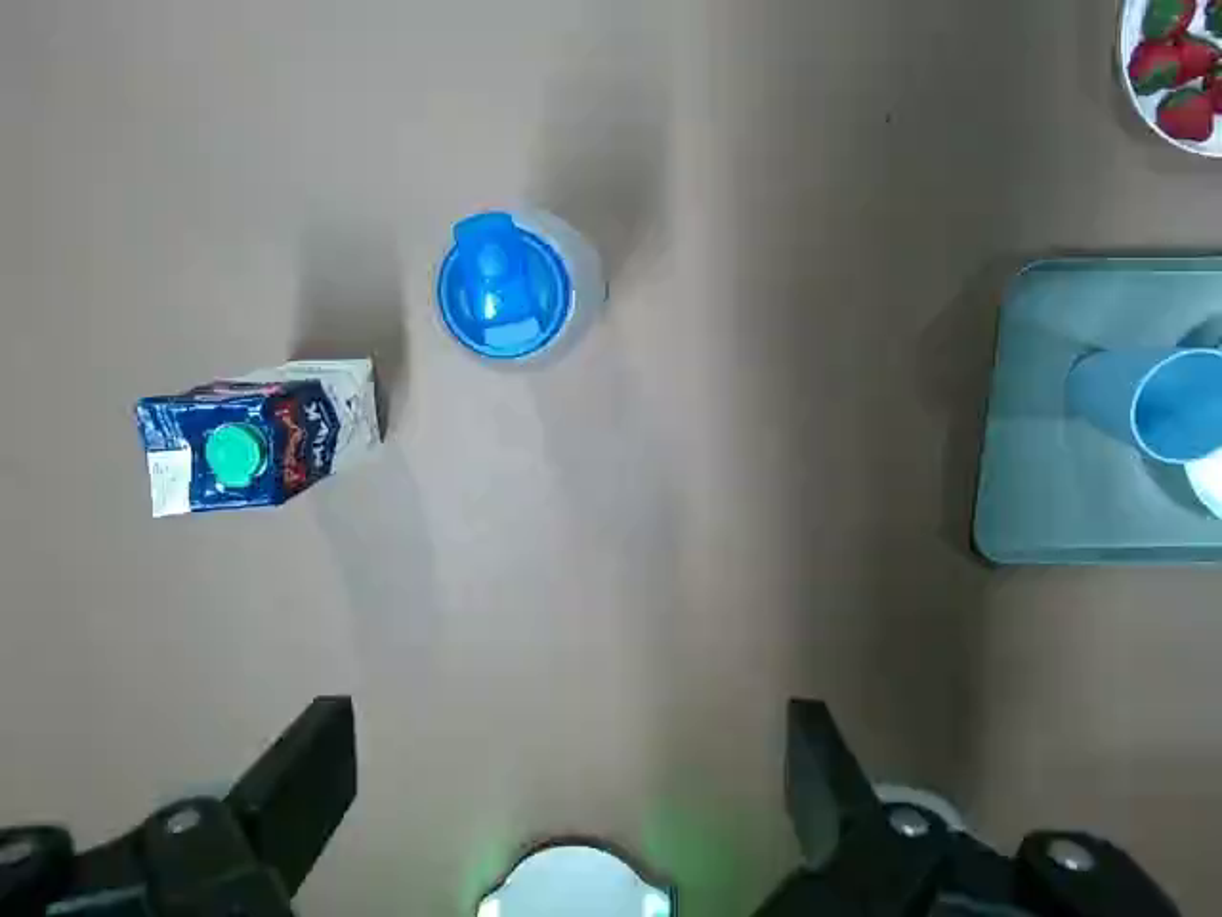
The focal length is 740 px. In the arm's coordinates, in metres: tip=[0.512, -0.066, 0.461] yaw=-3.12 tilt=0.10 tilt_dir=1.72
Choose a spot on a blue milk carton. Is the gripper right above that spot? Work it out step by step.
Blue milk carton: pixel (249, 440)
Going straight down, the gripper lands at: (606, 401)
Error right in the image: about -0.200 m
Error up in the image: about 0.006 m, after correcting for the viewing angle (in raw pixels, the point is below the landing spot)
Image right, in the arm's axes = (cos(yaw), sin(yaw)) = (cos(-3.12), sin(-3.12)) = (-1.000, -0.022)
Image up, in the arm's axes = (-sin(yaw), cos(yaw)) = (0.022, -1.000)
Move = error right * image right + error up * image up = -0.200 * (-1.000, -0.022) + 0.006 * (0.022, -1.000) = (0.200, -0.002) m
Goal = tip + move = (0.512, -0.066) + (0.200, -0.002) = (0.712, -0.068) m
Length of the move = sqrt(0.200^2 + (-0.002)^2) = 0.200 m
Lined up (within 0.02 m)? 0.200 >= 0.02, so no
